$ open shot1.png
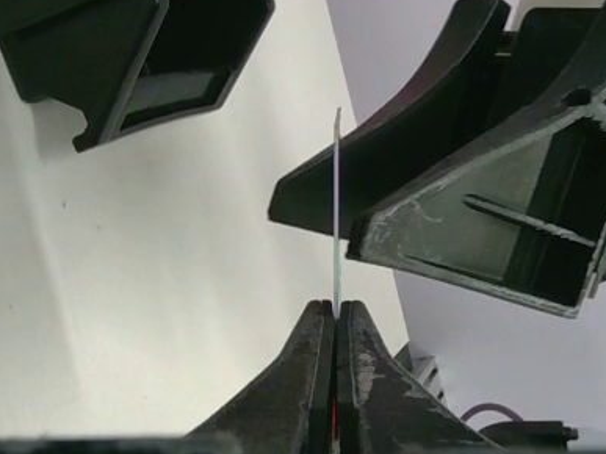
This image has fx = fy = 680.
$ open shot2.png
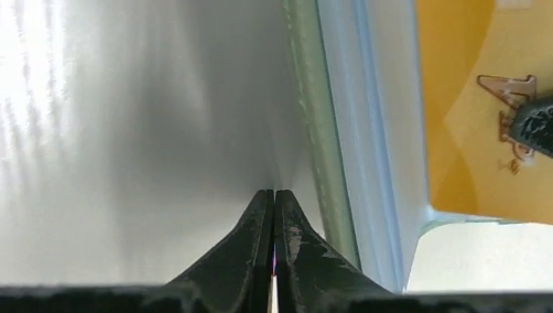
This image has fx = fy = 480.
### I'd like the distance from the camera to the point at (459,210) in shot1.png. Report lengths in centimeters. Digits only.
18.6

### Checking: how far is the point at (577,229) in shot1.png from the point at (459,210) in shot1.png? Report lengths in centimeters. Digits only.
4.6

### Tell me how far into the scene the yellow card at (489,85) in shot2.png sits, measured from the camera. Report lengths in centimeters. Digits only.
13.2

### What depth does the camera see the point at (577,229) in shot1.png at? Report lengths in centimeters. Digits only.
20.6

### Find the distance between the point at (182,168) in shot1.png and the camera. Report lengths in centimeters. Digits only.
38.1

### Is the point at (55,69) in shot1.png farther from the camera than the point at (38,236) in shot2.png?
yes

